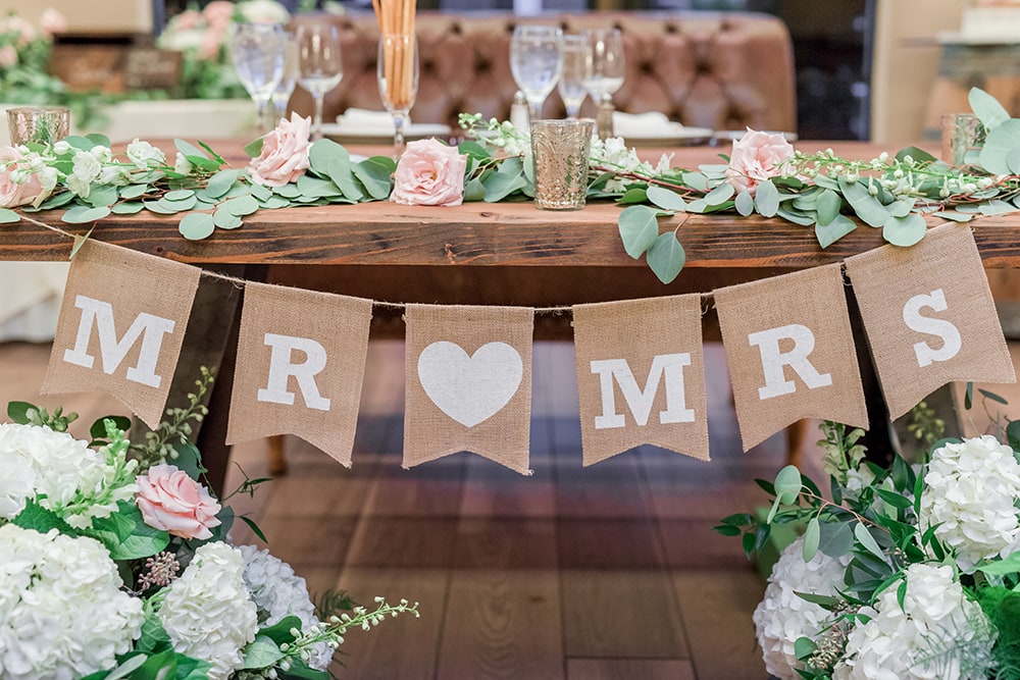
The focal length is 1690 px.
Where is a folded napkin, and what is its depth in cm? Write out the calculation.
Location: (644, 124)
Opposite edges: (613, 122), (682, 126)
Span in the image = sqrt((682 - 613)^2 + (126 - 122)^2) = 69 px
True span: about 13.8 cm
Distance from the camera = focal length * true span / span in the image = 1690 * 13.8 / 69 = 338.0 cm
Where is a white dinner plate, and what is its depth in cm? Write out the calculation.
Location: (381, 135)
Opposite edges: (322, 135), (449, 132)
Span in the image = sqrt((449 - 322)^2 + (135 - 132)^2) = 127 px
True span: about 25.0 cm
Distance from the camera = focal length * true span / span in the image = 1690 * 25.0 / 127 = 332.7 cm
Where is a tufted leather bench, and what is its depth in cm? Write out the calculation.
Location: (655, 68)
Opposite edges: (300, 89), (789, 68)
Span in the image = sqrt((789 - 300)^2 + (89 - 68)^2) = 489 px
True span: about 123.7 cm
Distance from the camera = focal length * true span / span in the image = 1690 * 123.7 / 489 = 427.5 cm
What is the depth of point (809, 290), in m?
2.417
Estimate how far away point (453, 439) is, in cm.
244.1
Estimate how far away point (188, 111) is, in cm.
454.1
